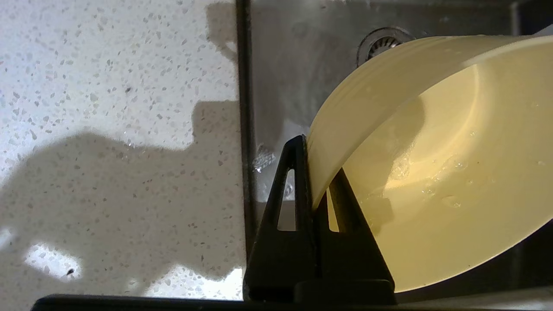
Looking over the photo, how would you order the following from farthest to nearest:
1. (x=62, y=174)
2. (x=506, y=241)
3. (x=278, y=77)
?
(x=278, y=77) > (x=62, y=174) > (x=506, y=241)

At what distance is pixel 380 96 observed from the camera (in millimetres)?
84

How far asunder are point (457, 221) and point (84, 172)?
9.48 inches

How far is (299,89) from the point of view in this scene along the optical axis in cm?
44.2

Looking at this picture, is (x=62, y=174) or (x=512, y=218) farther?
(x=62, y=174)

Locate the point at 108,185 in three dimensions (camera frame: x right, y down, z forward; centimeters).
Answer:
(-12.3, 1.9, 20.4)

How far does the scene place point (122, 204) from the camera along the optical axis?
0.675 ft

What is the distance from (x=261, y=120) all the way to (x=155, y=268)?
271 mm

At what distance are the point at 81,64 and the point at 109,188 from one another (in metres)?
0.09

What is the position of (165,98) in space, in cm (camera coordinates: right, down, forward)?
(-8.5, -4.6, 21.3)

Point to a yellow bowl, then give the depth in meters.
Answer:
(436,164), 0.155 meters

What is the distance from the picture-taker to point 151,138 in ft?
0.69

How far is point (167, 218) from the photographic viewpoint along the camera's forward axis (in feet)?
0.69

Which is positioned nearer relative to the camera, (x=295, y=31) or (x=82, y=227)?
(x=82, y=227)

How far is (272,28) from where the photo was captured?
43.3 cm

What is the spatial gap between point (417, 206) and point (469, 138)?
0.04m

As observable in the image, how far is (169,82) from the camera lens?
21.3 centimetres

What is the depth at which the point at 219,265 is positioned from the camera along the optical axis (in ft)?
0.71
